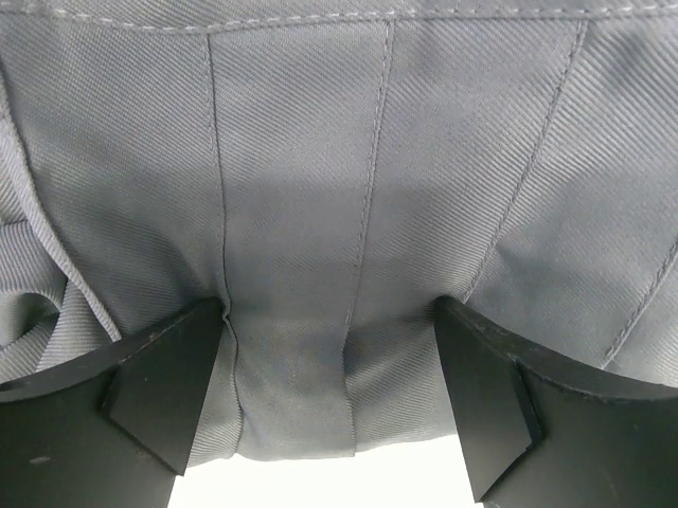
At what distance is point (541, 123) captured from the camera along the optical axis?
113mm

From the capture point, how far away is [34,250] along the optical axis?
11.9cm

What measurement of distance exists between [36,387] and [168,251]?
0.06m

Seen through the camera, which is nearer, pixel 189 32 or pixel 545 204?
pixel 189 32

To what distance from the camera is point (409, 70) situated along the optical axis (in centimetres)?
10.8

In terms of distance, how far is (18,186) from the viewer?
0.361ft

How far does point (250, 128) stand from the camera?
0.11 metres

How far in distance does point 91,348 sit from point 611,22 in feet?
0.55

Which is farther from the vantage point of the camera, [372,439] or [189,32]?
[372,439]

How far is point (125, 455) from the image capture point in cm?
8.7

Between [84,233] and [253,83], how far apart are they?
0.213 ft

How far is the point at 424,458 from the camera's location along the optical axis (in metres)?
0.18

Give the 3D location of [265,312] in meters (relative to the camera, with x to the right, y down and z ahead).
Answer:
(-0.026, 0.020, 0.145)

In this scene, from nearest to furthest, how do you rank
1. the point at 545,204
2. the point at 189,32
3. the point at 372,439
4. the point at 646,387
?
the point at 646,387 → the point at 189,32 → the point at 545,204 → the point at 372,439

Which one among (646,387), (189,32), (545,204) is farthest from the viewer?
(545,204)

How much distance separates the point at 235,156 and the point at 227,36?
0.098 feet

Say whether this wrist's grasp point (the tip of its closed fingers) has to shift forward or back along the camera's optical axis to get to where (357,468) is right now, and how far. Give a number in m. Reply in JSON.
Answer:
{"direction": "forward", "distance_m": 0.038}

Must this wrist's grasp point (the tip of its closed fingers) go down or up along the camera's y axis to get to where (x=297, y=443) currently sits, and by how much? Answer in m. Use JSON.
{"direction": "down", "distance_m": 0.061}

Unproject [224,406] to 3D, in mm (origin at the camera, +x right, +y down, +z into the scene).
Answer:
(-44, 58, 157)

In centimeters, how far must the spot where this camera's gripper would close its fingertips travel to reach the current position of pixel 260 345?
2.9

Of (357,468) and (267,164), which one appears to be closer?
(267,164)

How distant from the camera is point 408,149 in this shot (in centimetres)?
11.7

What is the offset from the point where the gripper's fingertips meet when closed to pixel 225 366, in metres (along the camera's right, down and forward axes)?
(-0.037, 0.025, 0.004)

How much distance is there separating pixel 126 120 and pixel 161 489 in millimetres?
98

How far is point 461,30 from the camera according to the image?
10.3 centimetres

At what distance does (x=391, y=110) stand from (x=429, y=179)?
0.073ft

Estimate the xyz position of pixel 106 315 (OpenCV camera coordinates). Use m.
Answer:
(-0.069, 0.018, 0.122)
